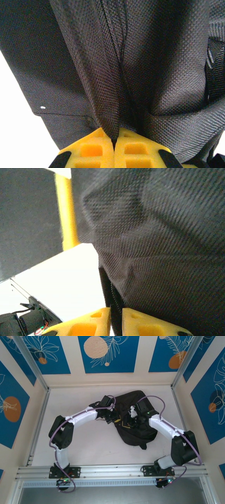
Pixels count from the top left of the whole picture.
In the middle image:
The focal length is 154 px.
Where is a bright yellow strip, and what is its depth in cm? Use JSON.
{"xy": [66, 213], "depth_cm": 6.9}
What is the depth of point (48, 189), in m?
0.065
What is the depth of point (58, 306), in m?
0.415
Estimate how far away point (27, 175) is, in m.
0.064
